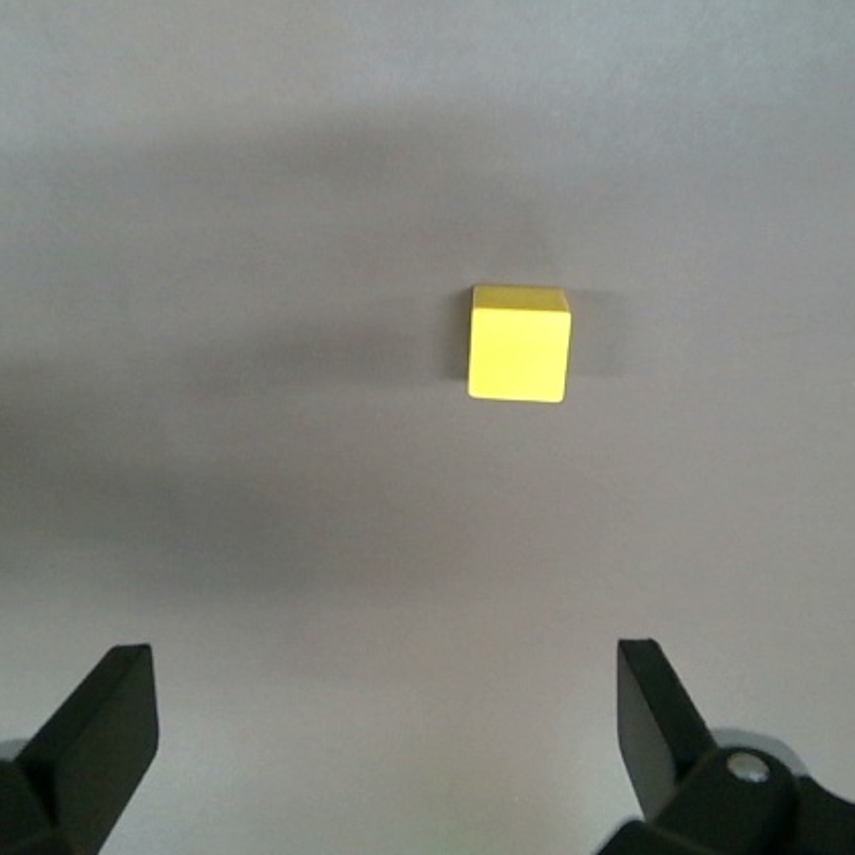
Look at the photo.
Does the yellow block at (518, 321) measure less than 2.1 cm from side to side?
nope
